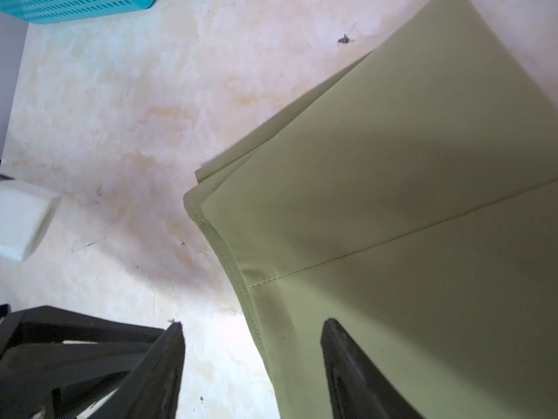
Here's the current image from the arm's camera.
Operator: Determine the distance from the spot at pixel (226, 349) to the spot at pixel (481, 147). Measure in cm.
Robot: 21.7
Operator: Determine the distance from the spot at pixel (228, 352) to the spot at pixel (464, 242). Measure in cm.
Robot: 18.1
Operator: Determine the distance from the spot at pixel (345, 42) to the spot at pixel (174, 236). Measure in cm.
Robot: 21.0
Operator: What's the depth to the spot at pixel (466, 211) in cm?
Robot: 14.1
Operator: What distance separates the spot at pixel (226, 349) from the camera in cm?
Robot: 19.8
